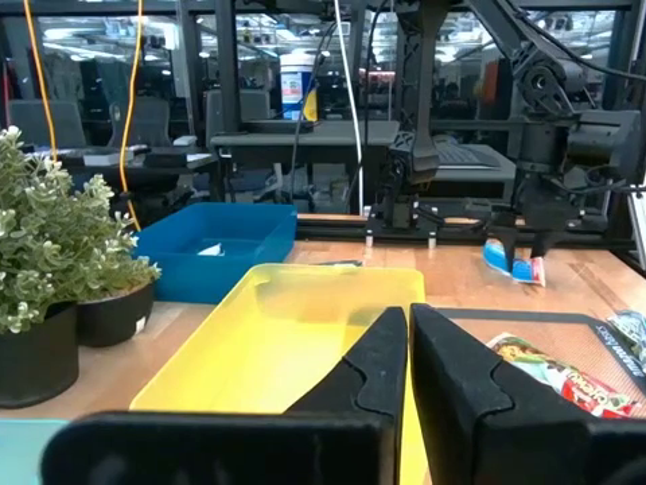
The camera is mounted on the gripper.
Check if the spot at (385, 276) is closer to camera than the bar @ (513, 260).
yes

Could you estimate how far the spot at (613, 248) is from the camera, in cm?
69.7

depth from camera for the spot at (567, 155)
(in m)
0.500

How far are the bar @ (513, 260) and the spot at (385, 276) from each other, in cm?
24.3

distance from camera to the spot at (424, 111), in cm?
67.8

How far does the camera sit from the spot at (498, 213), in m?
0.579

